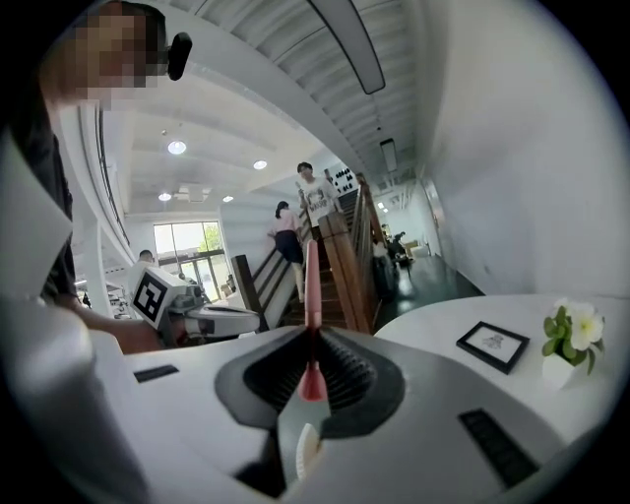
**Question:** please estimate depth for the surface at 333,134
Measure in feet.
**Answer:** 5.3

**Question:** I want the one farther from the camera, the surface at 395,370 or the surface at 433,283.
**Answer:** surface at 433,283

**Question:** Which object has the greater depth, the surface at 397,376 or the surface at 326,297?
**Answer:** surface at 326,297

